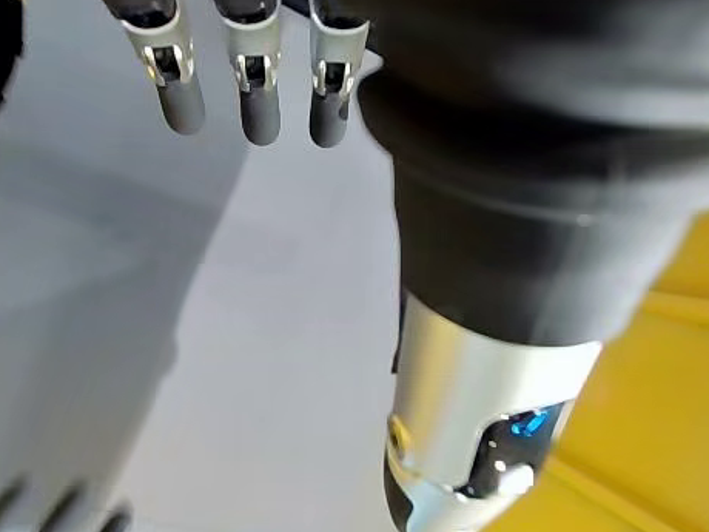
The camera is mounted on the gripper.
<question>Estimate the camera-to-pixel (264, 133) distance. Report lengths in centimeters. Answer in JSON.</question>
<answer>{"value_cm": 20.1}</answer>
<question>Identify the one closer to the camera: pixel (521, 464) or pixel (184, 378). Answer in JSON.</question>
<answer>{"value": "pixel (521, 464)"}</answer>
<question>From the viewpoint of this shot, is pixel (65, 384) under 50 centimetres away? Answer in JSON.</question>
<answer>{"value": false}</answer>
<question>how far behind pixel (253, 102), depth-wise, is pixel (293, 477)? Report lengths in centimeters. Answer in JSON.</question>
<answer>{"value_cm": 62.5}</answer>
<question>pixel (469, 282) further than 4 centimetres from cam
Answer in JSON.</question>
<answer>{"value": true}</answer>
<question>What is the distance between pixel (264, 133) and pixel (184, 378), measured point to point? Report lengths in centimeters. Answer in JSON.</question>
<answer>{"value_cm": 60.6}</answer>
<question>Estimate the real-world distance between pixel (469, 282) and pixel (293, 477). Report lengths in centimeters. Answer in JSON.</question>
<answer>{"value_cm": 82.4}</answer>
